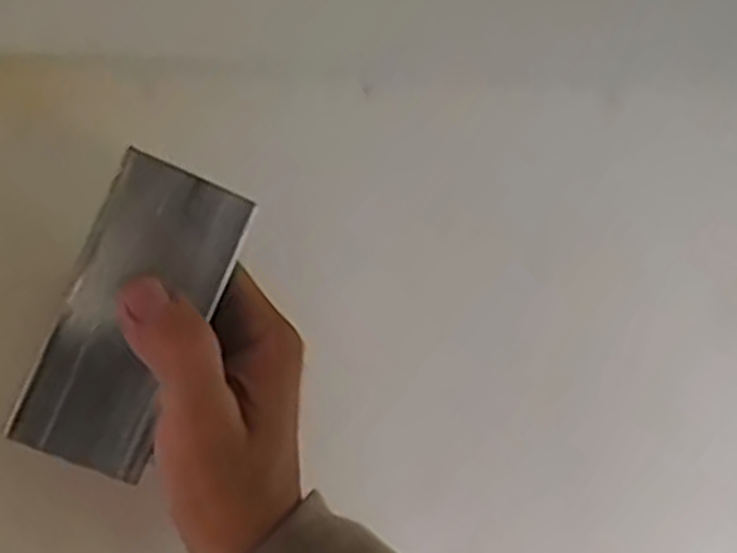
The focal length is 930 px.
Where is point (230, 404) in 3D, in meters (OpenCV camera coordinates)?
(-0.049, 0.046, 0.333)

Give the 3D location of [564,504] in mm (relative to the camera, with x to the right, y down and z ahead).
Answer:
(236, 275, 1117)

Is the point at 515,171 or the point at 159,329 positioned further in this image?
the point at 515,171

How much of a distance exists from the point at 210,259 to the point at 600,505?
88.4 cm

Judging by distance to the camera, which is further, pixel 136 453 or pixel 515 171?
pixel 515 171

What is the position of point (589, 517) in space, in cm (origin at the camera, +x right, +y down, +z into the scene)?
(26.6, 29.0, 111.2)

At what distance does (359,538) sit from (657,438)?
0.810m

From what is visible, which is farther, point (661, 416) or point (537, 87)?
point (661, 416)

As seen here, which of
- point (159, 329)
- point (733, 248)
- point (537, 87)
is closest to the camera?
point (159, 329)

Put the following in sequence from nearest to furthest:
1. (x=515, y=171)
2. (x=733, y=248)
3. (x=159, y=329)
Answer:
(x=159, y=329)
(x=515, y=171)
(x=733, y=248)

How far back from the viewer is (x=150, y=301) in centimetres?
32.2

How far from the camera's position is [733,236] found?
94.2 centimetres

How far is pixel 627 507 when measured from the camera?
3.677 ft

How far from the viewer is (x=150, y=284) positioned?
1.059 feet

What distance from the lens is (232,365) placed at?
34.4 cm

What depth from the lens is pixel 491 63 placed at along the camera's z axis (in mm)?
538

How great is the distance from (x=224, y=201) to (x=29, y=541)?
0.171m

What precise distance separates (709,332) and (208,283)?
36.35 inches

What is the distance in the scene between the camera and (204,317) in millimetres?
337

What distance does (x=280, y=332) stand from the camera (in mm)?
361

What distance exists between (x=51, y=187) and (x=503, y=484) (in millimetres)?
884

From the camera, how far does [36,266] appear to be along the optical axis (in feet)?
1.167

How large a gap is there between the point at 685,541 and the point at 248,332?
963mm
